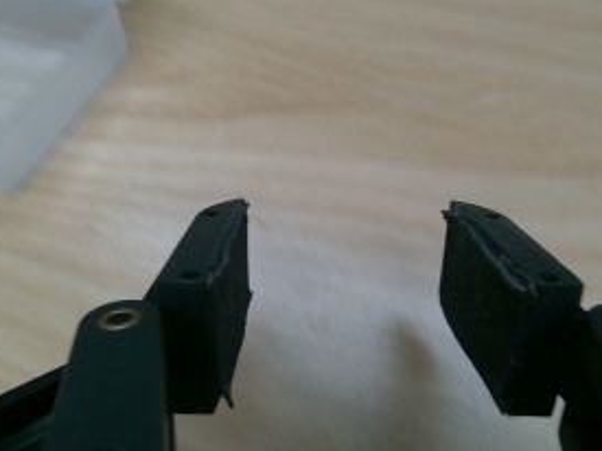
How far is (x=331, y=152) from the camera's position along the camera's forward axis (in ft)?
0.49

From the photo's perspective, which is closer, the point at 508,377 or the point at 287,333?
the point at 508,377

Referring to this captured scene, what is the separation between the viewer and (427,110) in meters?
0.16

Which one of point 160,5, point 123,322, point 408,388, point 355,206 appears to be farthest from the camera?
point 160,5

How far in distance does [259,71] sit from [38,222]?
0.286ft

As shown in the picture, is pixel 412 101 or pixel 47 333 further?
pixel 412 101

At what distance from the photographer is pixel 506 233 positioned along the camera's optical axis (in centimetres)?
8.3

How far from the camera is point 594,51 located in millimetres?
179

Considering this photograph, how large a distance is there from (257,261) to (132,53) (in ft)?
0.32

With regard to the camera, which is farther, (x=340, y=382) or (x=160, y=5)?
(x=160, y=5)

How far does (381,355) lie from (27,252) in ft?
0.32

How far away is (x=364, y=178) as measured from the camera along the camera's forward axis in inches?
5.65

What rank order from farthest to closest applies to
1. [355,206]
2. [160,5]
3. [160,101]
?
1. [160,5]
2. [160,101]
3. [355,206]

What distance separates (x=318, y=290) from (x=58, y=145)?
0.09 metres

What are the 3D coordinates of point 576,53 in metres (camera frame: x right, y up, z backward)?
(0.105, 0.066, -0.179)

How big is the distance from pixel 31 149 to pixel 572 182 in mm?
164

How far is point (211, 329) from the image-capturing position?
72 mm

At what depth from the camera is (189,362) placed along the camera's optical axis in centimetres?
7.4

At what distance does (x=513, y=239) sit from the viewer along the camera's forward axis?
3.16 inches

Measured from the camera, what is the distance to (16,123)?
139 millimetres

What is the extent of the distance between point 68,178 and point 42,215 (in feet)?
0.04

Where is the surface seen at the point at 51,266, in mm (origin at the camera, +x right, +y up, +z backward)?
(-66, -11, -126)

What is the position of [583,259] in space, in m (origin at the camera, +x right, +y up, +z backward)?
(0.078, -0.009, -0.130)
